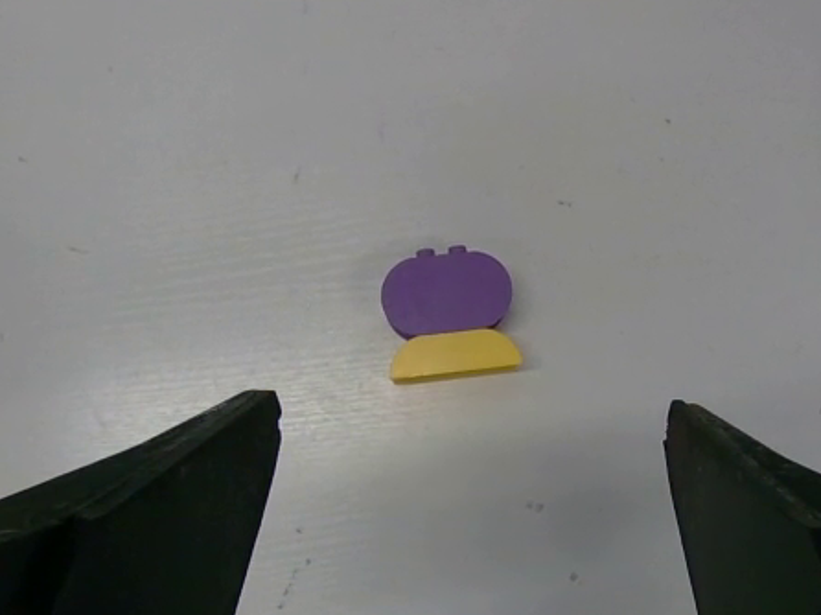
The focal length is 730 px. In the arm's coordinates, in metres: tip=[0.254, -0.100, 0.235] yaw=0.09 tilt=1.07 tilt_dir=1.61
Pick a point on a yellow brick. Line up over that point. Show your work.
Yellow brick: at (455, 356)
Where the gripper would land: (439, 446)
Gap right in the image ≈ 0.005 m
Gap up in the image ≈ 0.042 m
Image right, in the arm's axes = (cos(yaw), sin(yaw)) = (cos(0.09), sin(0.09)) = (0.996, 0.090)
Image up, in the arm's axes = (-sin(yaw), cos(yaw)) = (-0.090, 0.996)
Move = gap right × image right + gap up × image up = 0.005 × (0.996, 0.090) + 0.042 × (-0.090, 0.996) = (0.001, 0.042) m
Goal = tip + move = (0.254, -0.100) + (0.001, 0.042) = (0.255, -0.058) m
Distance to move = √(0.001² + 0.042²) = 0.042 m
Lined up to begin with (within 0.02 m)? 0.042 ≥ 0.02, so no
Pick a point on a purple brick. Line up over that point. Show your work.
Purple brick: at (446, 291)
Where the gripper would land: (439, 446)
Gap right in the image ≈ 0.000 m
Gap up in the image ≈ 0.072 m
Image right, in the arm's axes = (cos(yaw), sin(yaw)) = (cos(0.09), sin(0.09)) = (0.996, 0.090)
Image up, in the arm's axes = (-sin(yaw), cos(yaw)) = (-0.090, 0.996)
Move = gap right × image right + gap up × image up = 0.000 × (0.996, 0.090) + 0.072 × (-0.090, 0.996) = (-0.006, 0.072) m
Goal = tip + move = (0.254, -0.100) + (-0.006, 0.072) = (0.248, -0.028) m
Distance to move = √((-0.006)² + 0.072²) = 0.072 m
Lined up to begin with (within 0.02 m)? 0.072 ≥ 0.02, so no
